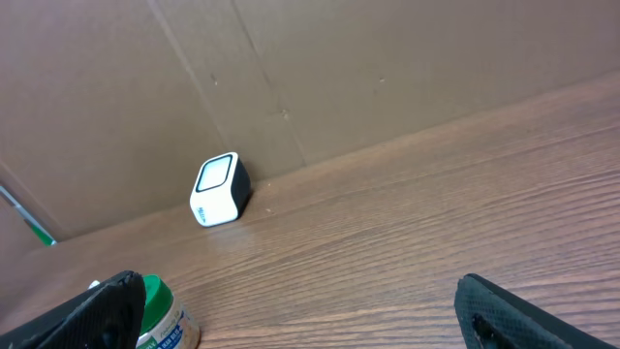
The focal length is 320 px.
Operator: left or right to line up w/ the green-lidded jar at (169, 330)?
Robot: For the green-lidded jar at (169, 330), it's left.
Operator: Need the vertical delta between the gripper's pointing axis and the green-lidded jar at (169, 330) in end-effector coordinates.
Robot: 20.0 cm down relative to the gripper axis.
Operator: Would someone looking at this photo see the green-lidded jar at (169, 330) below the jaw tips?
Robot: Yes.
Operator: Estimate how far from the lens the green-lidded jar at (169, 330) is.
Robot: Roughly 31.0 cm.
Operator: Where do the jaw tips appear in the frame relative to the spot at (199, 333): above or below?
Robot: In the frame, the jaw tips are above the spot at (199, 333).
